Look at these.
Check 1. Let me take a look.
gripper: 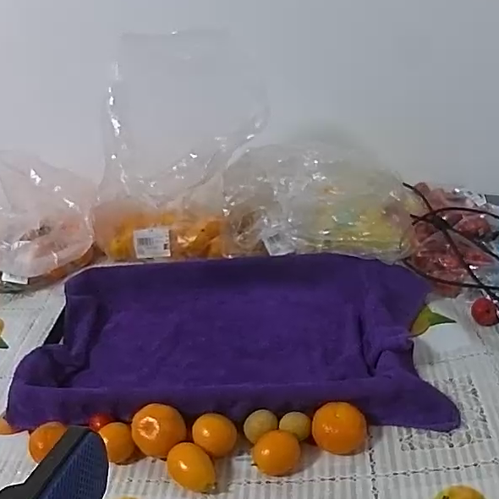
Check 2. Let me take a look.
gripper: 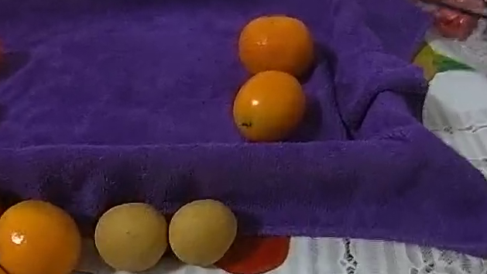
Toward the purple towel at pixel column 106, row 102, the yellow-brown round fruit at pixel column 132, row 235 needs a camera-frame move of 2.8 cm left, 6.0 cm up and 8.7 cm forward.
